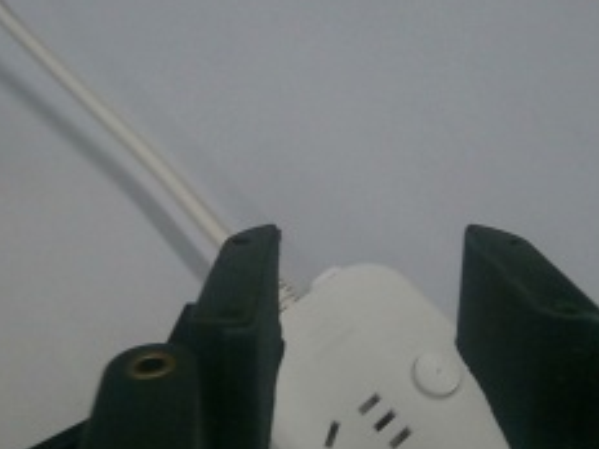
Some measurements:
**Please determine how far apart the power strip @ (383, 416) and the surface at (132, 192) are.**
~5.6 inches

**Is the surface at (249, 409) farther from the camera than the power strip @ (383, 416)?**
no

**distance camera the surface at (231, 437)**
~2.9 inches

